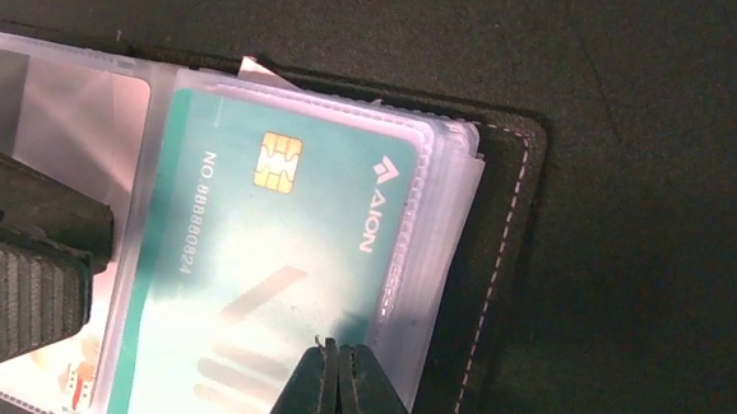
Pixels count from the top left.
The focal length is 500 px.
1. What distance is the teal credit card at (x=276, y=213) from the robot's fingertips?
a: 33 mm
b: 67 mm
a
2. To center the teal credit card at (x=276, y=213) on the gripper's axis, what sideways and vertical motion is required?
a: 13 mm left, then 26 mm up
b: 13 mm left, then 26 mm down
a
